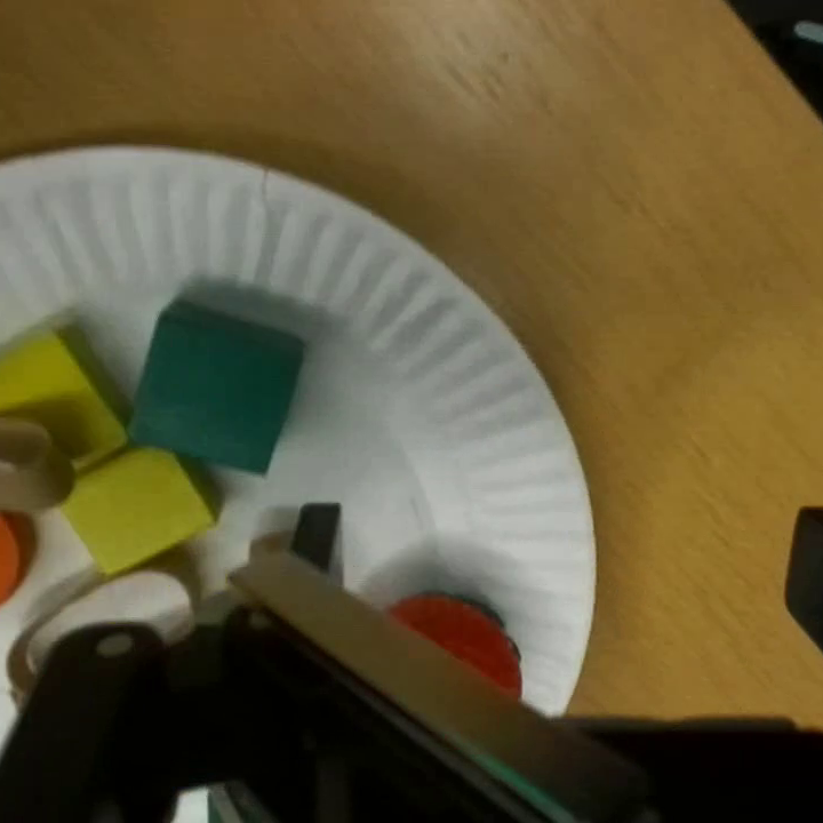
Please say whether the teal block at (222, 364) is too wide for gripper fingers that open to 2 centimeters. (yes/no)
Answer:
yes
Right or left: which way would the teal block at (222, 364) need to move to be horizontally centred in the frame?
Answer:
right
